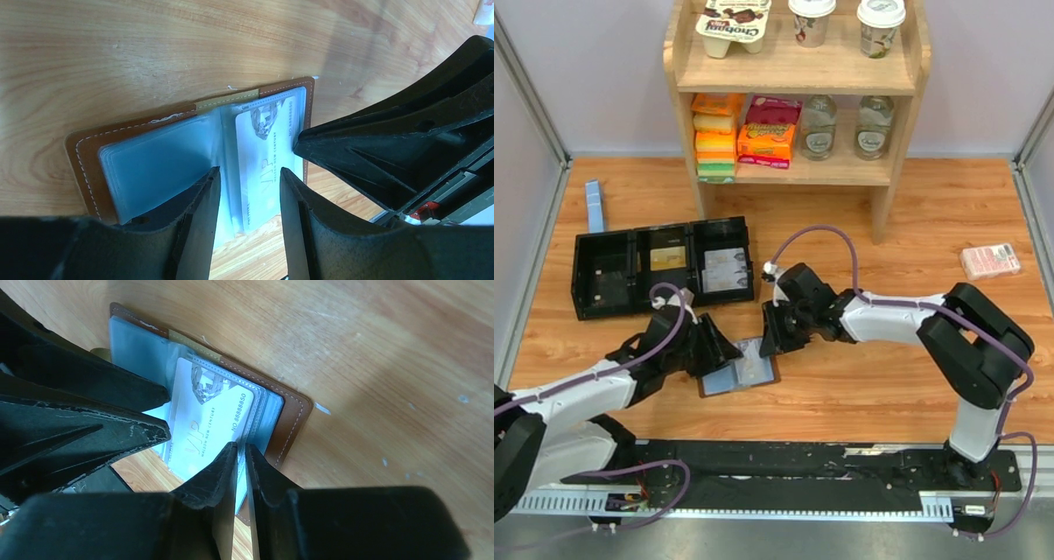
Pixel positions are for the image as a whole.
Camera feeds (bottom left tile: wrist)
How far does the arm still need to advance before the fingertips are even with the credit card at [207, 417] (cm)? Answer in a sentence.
The approach depth from the fingertips to the credit card at [207, 417] is about 1.9 cm.
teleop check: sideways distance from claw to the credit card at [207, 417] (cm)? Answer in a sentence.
Seen from the wrist camera, the credit card at [207, 417] is offset from the fingertips by 1.7 cm left.
